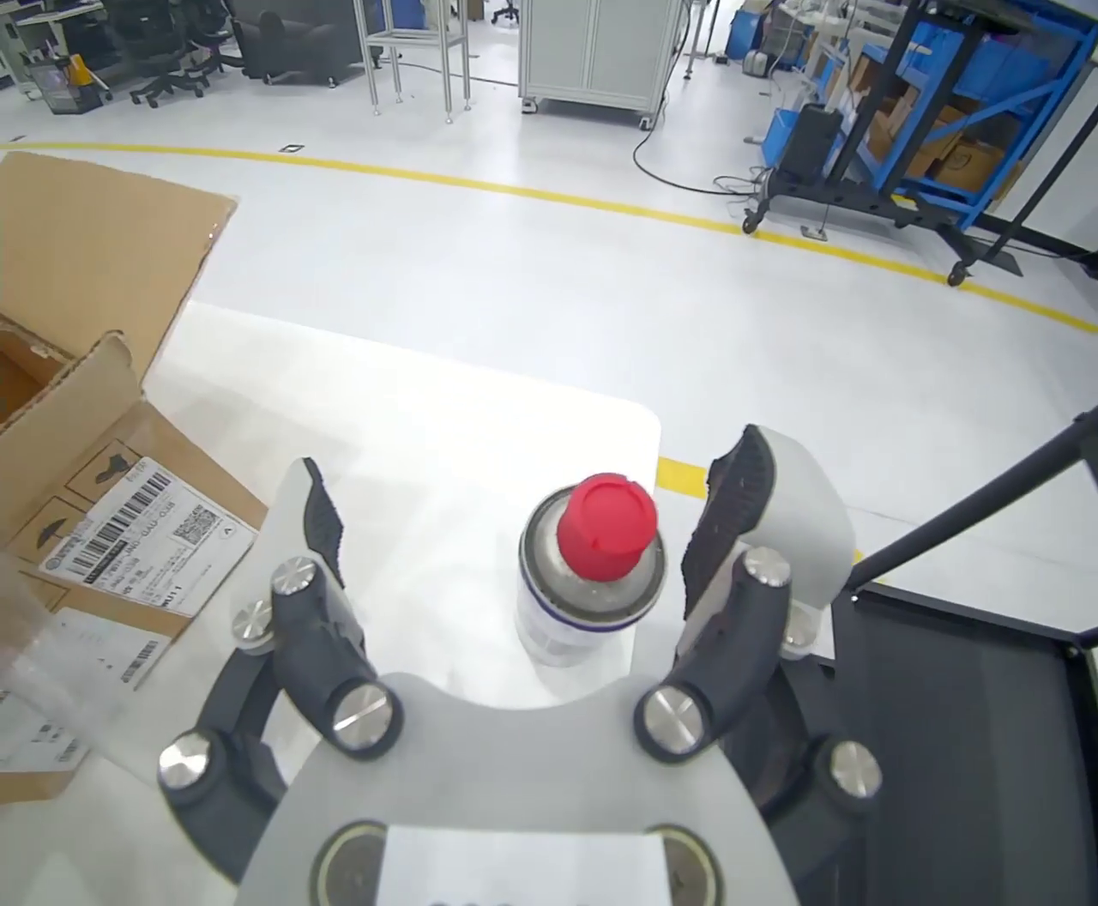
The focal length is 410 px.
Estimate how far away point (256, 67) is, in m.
2.95
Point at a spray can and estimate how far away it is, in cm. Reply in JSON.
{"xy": [593, 561], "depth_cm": 14.4}
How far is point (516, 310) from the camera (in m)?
1.49
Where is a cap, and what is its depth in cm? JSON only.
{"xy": [607, 520], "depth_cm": 14.0}
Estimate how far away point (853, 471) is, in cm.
111.2
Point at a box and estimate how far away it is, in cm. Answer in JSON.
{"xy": [105, 253], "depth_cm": 21.7}
